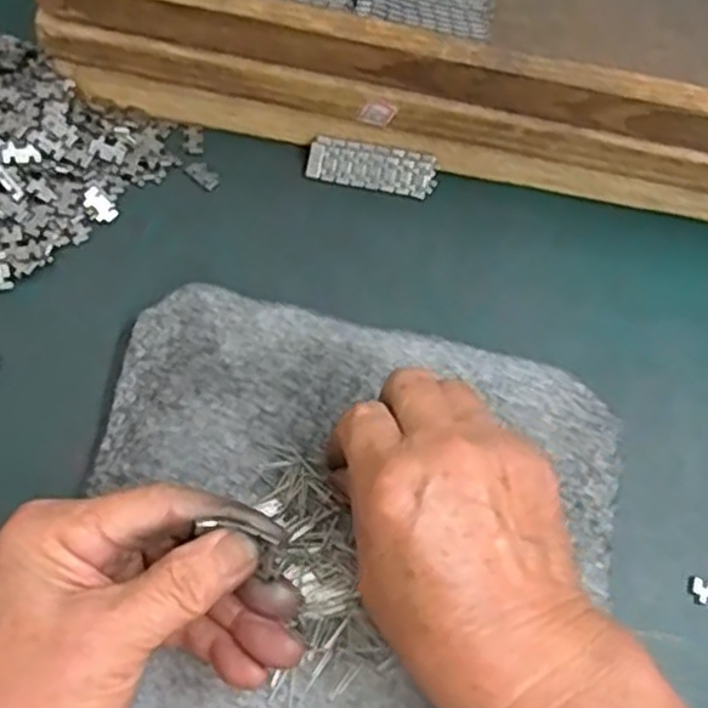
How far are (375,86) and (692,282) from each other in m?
0.18

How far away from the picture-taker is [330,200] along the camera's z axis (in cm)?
41.9

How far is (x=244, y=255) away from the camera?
0.40 m

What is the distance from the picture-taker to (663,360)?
1.285 ft

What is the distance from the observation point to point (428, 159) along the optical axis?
420 millimetres

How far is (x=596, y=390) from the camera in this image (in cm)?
38.2

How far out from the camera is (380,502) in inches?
10.62

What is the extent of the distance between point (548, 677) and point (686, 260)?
24.5 centimetres

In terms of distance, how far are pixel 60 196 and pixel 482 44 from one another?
0.21 metres

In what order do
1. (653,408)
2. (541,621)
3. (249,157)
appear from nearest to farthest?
(541,621), (653,408), (249,157)

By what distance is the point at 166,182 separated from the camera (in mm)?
414

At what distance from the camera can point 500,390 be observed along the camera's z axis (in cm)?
36.9

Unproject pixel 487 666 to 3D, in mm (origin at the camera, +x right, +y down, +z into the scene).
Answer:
(42, 97, 256)

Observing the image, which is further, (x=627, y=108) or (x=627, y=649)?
(x=627, y=108)

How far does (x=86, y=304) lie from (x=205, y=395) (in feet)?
0.25

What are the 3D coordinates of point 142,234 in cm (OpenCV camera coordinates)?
(-10.3, -5.8, 40.1)

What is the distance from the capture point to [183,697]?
0.30 meters

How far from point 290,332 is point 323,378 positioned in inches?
1.04

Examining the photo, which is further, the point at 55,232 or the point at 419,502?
the point at 55,232

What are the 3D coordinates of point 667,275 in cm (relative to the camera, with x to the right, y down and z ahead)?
(15.6, -3.9, 41.3)

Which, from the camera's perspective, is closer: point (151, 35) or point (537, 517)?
point (537, 517)

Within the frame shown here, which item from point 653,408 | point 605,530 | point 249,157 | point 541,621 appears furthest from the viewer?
point 249,157

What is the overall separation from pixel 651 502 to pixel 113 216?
11.19 inches
